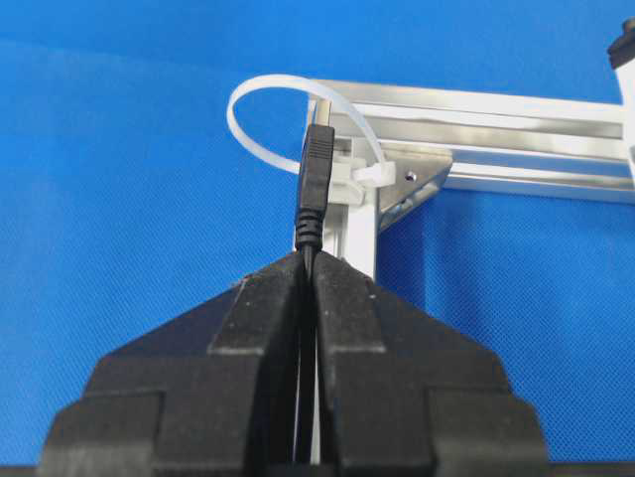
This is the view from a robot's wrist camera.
Which object lies further away from the lens, the plug at (316,179) or the spot at (580,373)? Tell me briefly.
the spot at (580,373)
Compute the depth of the spot at (101,41) in camera coordinates. Use centimeters. Tell me briefly.
Approximately 30.9 centimeters.
Distance from the plug at (316,179) to the spot at (210,237) (centimeters)? Tell me briefly.
approx 10.3 centimeters
